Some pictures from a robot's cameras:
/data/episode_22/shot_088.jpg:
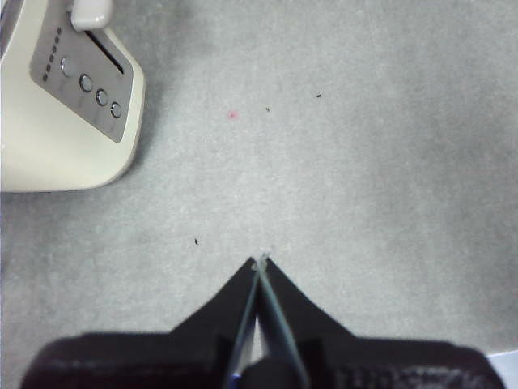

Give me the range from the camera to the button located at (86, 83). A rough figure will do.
29 cm

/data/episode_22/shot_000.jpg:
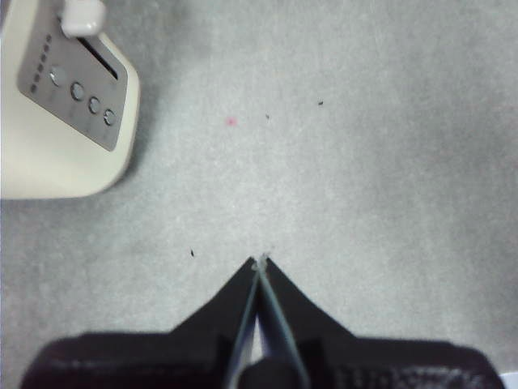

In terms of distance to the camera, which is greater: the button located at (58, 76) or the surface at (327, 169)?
the surface at (327, 169)

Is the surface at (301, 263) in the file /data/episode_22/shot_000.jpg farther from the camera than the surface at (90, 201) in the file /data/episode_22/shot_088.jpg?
no

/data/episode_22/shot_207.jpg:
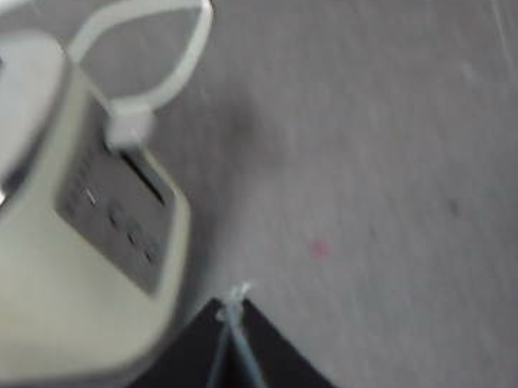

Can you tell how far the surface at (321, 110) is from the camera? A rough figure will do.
51 cm

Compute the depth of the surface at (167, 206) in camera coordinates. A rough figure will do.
43 cm

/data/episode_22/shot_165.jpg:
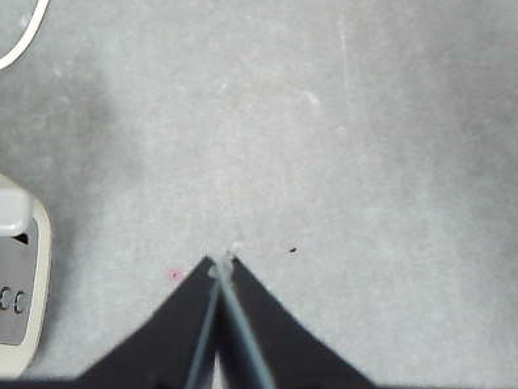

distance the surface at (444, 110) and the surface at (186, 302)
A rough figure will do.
40 cm

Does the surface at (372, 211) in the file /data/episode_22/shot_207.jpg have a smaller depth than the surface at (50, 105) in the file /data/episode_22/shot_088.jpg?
no

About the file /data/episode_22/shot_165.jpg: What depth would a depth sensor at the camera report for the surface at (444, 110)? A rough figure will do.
47 cm

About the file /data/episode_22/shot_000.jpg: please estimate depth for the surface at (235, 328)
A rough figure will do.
8 cm

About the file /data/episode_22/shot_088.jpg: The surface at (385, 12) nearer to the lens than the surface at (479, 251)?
no

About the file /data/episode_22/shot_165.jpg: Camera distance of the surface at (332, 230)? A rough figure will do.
45 cm

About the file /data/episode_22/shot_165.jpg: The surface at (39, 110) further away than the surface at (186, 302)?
yes

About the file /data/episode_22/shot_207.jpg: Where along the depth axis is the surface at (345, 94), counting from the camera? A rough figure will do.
51 cm

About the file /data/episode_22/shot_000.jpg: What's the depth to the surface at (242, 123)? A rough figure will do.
36 cm

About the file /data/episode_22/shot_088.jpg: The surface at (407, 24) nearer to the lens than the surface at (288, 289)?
no

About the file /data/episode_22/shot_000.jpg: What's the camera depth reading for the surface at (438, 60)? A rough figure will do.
34 cm

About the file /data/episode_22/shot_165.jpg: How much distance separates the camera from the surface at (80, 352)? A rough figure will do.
43 cm

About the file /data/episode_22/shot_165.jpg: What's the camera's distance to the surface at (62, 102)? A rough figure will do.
49 cm

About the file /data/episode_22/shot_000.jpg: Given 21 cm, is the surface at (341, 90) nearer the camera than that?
no

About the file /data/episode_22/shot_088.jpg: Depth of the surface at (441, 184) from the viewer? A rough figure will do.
32 cm

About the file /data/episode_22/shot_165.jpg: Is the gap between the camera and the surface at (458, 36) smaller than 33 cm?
no

